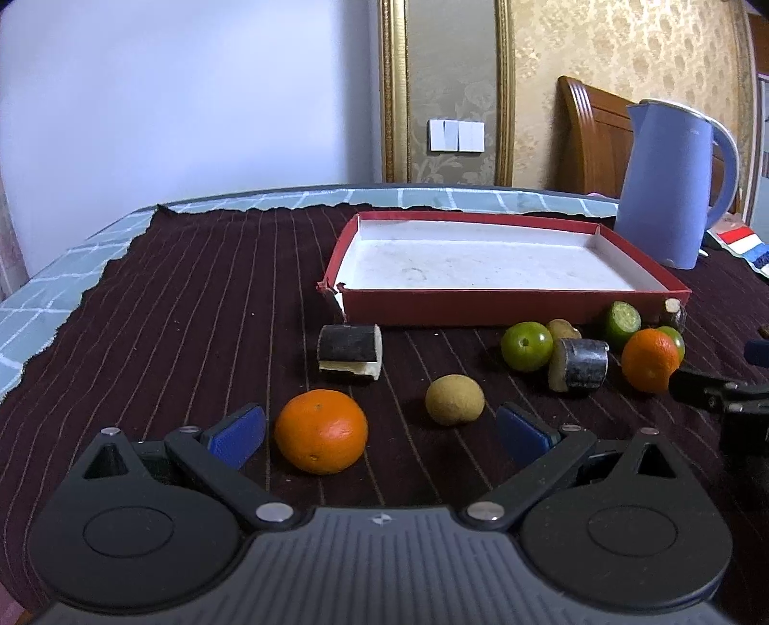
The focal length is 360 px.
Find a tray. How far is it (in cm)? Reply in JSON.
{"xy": [514, 308], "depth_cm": 24.7}
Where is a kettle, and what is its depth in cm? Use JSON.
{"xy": [671, 185], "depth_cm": 34.0}
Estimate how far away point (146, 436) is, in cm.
16.8
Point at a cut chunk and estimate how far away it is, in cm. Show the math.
Position in the image: (350, 352)
Edges: (317, 352), (382, 353)
Apparent size = √((382 − 317)² + (353 − 352)²) = 65 px
Physical size ≈ 3.8 cm
Depth = focal length × physical size ÷ apparent size = 360 × 3.8 ÷ 65 = 21.0 cm
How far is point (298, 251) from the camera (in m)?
0.40
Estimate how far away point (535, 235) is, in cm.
40.5
